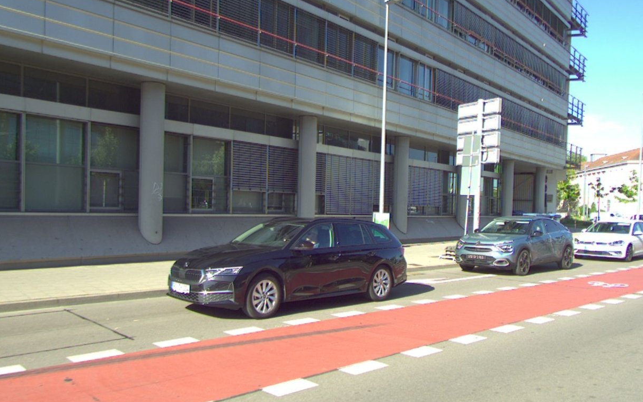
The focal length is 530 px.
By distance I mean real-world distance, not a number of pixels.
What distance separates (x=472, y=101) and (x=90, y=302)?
51.2 ft

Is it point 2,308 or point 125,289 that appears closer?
point 2,308

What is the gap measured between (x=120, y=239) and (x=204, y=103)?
15.7 ft

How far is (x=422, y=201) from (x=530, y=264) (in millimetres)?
10433

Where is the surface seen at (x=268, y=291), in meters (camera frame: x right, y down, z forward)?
(-0.77, 1.26, 7.58)

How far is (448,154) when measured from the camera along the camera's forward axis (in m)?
26.8

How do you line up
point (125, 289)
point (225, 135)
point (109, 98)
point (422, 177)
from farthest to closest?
point (422, 177), point (225, 135), point (109, 98), point (125, 289)

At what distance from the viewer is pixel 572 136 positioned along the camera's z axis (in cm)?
4198

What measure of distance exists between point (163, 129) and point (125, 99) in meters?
1.25

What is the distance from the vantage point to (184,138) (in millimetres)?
14780

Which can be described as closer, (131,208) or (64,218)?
(64,218)

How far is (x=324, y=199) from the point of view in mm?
19291

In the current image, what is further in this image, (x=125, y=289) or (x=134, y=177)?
(x=134, y=177)

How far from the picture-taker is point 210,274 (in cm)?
725

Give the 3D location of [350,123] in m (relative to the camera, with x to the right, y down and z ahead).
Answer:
(1.05, -2.79, 19.86)

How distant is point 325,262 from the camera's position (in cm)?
833

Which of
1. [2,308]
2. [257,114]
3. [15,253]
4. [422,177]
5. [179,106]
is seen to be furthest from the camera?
[422,177]

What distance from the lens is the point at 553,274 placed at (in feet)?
45.5

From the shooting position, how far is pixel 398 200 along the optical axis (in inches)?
872

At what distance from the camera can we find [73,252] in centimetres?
1122

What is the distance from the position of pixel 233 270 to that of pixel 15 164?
22.4ft

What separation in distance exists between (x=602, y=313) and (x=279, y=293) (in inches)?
199

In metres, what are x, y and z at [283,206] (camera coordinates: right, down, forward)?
(-1.29, 0.16, 17.62)
